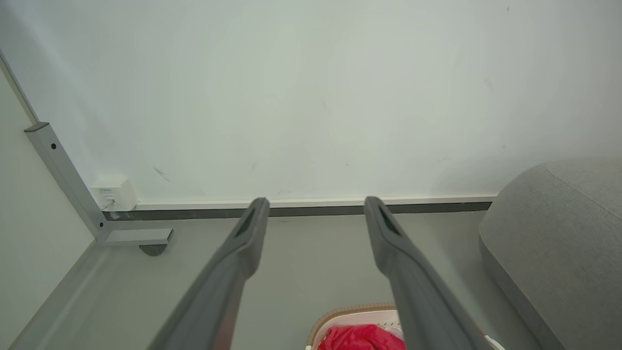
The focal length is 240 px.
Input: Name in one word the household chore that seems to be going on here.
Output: Laundry
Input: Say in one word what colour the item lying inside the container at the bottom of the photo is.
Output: Red
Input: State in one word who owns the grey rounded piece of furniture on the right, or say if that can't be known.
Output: Unknown
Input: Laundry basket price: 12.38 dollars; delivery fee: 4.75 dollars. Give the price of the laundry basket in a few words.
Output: 12.38 dollars
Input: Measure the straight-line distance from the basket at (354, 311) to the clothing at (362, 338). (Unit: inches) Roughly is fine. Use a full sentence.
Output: Between the basket at (354, 311) and the clothing at (362, 338), the distance is 2 inches.
